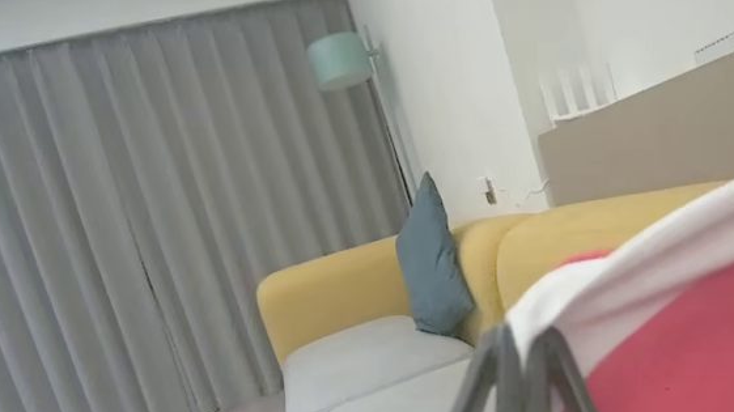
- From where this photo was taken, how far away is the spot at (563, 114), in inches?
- 78.1 in
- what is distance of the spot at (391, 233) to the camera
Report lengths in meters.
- 3.943 m
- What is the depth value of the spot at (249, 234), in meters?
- 3.816 m
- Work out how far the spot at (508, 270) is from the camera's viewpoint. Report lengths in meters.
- 1.592 m
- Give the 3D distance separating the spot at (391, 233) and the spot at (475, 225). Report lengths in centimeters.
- 191.6 cm
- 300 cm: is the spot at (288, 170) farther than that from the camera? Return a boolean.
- true
